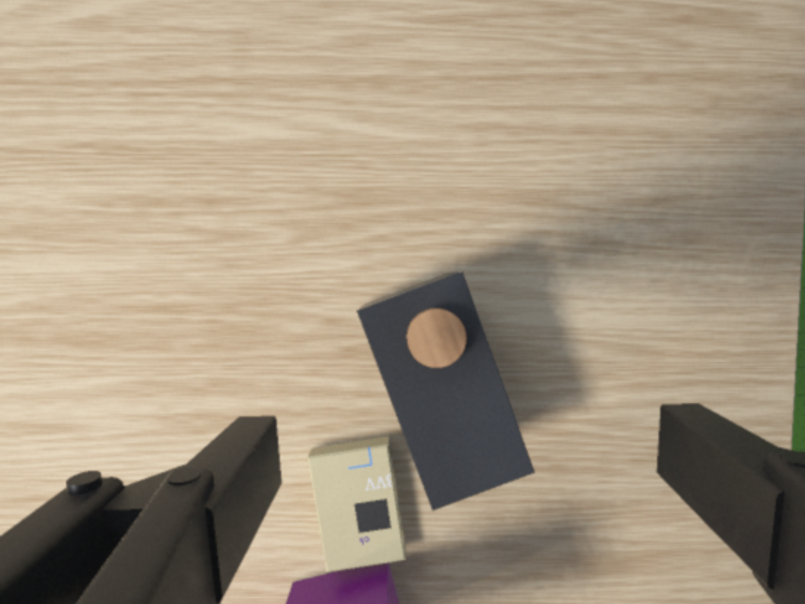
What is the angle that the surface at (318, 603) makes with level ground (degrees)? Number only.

90

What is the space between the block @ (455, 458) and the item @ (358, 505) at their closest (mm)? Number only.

11

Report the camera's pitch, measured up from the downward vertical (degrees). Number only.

3

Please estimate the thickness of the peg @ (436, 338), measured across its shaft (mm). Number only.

20

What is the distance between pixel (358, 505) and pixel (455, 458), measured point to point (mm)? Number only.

63

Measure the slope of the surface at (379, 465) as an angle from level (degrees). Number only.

0

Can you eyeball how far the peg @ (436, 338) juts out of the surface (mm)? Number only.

7

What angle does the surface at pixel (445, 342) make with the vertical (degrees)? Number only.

90

